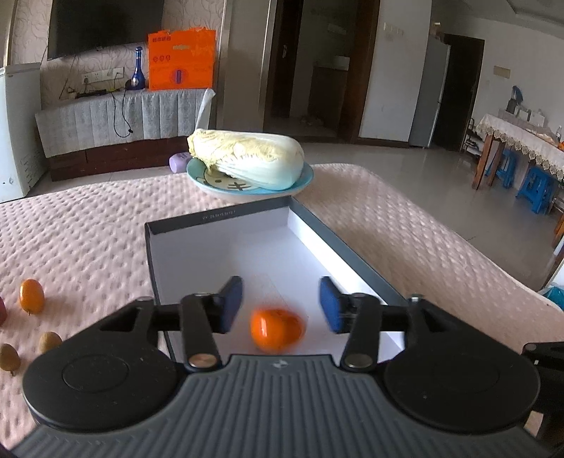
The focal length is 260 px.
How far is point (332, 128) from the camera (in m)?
2.999
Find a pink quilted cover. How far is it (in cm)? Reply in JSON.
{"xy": [88, 225], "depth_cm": 29.0}
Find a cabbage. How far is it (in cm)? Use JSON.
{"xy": [247, 158], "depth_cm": 37.8}
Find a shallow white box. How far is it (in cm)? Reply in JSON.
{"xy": [218, 225], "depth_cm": 28.5}
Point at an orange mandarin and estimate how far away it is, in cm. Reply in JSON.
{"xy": [276, 329], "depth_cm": 16.6}
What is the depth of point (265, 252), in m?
0.286
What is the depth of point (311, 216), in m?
0.288
